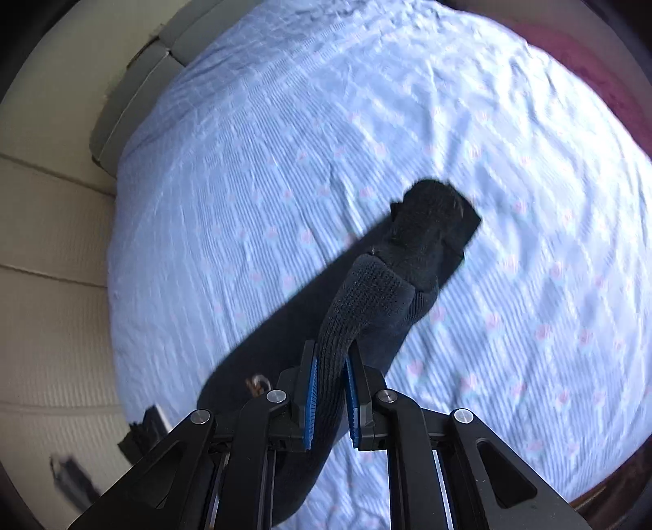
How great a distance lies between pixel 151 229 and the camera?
67.5cm

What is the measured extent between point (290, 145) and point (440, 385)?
0.470 meters

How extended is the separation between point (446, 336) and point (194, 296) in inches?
18.97

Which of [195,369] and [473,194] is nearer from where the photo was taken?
[473,194]

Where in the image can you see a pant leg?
(366, 301)

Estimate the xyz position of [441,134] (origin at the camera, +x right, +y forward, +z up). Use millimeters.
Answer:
(164, 300, 216)

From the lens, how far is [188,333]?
0.479 m

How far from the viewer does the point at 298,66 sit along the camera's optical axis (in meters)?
0.503

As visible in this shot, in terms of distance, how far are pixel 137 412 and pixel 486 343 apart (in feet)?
3.390

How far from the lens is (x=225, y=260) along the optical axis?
45.3cm

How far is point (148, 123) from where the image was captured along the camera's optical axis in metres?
1.019

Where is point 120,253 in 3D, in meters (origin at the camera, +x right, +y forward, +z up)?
(-0.972, 0.850, 0.124)

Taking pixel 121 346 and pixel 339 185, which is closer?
pixel 339 185

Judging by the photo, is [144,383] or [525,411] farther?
[144,383]

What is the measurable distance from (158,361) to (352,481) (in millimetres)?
570

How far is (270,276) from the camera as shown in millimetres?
394

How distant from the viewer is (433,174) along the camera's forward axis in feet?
0.980

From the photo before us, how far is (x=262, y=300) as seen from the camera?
39.3cm
